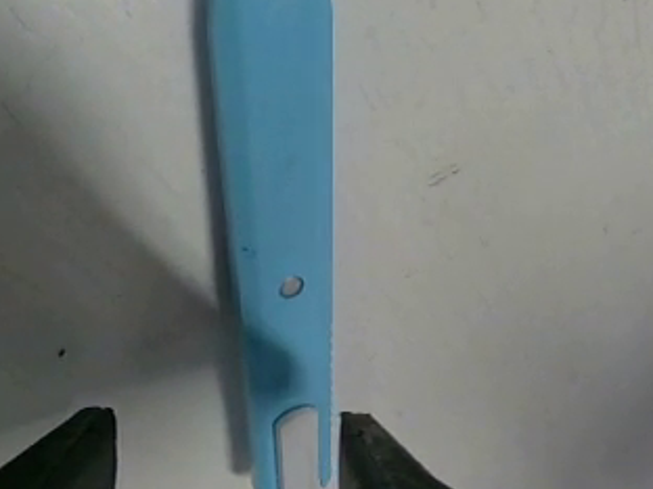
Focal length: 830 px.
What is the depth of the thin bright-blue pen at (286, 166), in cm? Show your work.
Actual span ≈ 1.9 cm
Endpoints: (219, 167), (334, 166)
Span in pixels = √((334 - 219)² + (167 - 166)²) = 115 px
Depth = focal length × actual span / span in pixels = 830 × 1.9 / 115 = 13.7 cm
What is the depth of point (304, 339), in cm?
15.6
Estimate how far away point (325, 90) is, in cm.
12.2
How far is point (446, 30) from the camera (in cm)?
13.3
